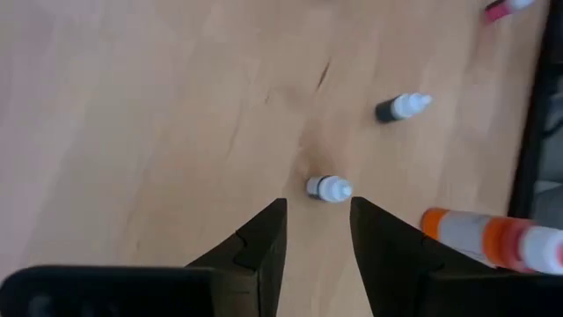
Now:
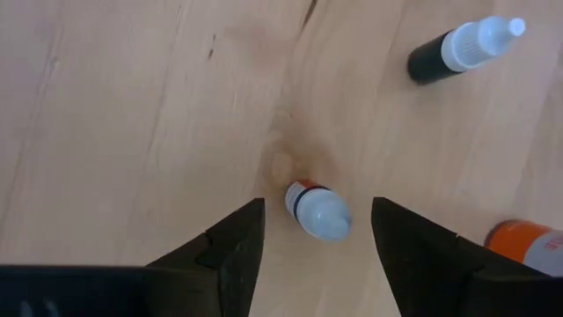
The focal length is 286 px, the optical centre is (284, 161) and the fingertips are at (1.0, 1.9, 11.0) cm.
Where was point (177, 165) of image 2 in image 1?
[243, 166]
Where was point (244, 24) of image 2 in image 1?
[286, 84]
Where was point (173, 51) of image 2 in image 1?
[245, 98]
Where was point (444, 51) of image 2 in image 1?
[392, 108]
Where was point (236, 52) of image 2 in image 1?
[281, 100]
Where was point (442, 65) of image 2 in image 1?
[392, 115]
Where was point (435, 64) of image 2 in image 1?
[389, 114]
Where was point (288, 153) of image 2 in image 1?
[308, 158]
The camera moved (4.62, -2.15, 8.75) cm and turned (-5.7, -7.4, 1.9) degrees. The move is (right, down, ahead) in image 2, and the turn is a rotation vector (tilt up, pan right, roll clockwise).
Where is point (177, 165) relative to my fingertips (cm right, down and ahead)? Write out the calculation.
Match in image 1: (243, 166)
Lens distortion: small
Corrected for the turn = (243, 166) rotated by (5.7, 7.4, -1.9) degrees = (280, 138)
Shift in x = 280 - 177 = 103 px
Pixels from centre = 280 - 284 = -4 px
Depth = (focal length × move right - pixels from centre × move ahead) / shift = (286 × 4.62 - (-4) × 8.75) / 103 = (1321.32 - (-35)) / 103 = 1356.32 / 103 = 13.2 cm
Right of the camera = (x - centre x) × depth / focal length = (177 - 284) × 13.2 / 286 = -4.9 cm
Down from the camera = (y - centre y) × depth / focal length = (165 - 161) × 13.2 / 286 = 0.2 cm
Offset = (right, down, depth) - fingertips = (-4.9, 0.2, 13.2) - (1.0, 1.9, 11.0) = (-5.9, -1.7, 2.2) cm
Is that point where the fingertips would close? no
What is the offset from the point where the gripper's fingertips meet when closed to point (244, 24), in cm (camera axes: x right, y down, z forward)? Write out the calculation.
Match in image 1: (286, 84)
Lens distortion: small
Corrected for the turn = (286, 84) rotated by (5.7, 7.4, -1.9) degrees = (321, 51)
Shift in x = 321 - 244 = 77 px
Pixels from centre = 321 - 284 = 37 px
Depth = (focal length × move right - pixels from centre × move ahead) / shift = (286 × 4.62 - 37 × 8.75) / 77 = (1321.32 - 323.75) / 77 = 997.57 / 77 = 13.0 cm
Right of the camera = (x - centre x) × depth / focal length = (244 - 284) × 13.0 / 286 = -1.8 cm
Down from the camera = (y - centre y) × depth / focal length = (24 - 161) × 13.0 / 286 = -6.2 cm
Offset = (right, down, depth) - fingertips = (-1.8, -6.2, 13.0) - (1.0, 1.9, 11.0) = (-2.8, -8.1, 2.0) cm
Is that point where the fingertips would close? no
